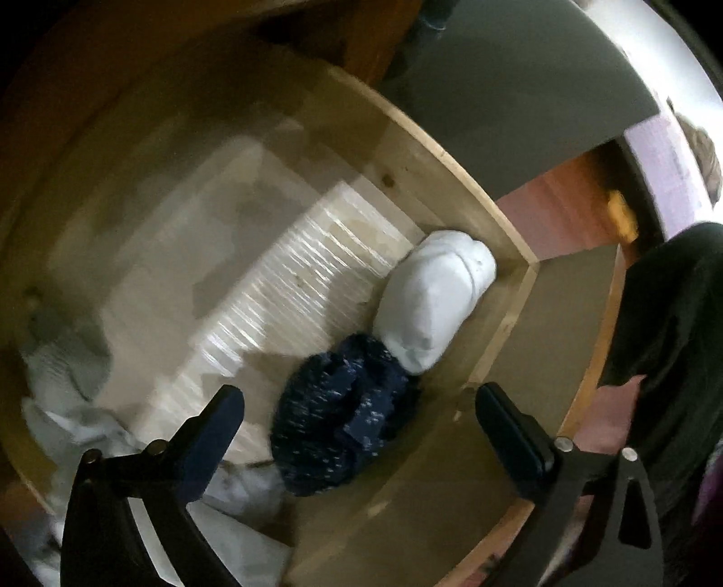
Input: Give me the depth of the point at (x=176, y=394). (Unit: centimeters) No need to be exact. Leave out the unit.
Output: 15
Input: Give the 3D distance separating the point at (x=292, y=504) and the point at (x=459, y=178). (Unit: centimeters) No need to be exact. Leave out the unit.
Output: 24
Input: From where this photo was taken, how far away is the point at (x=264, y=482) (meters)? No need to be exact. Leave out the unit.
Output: 0.16
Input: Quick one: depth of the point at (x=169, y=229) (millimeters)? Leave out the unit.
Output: 149
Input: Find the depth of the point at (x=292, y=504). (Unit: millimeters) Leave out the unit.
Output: 161
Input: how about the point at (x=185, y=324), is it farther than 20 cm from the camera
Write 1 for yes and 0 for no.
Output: 0
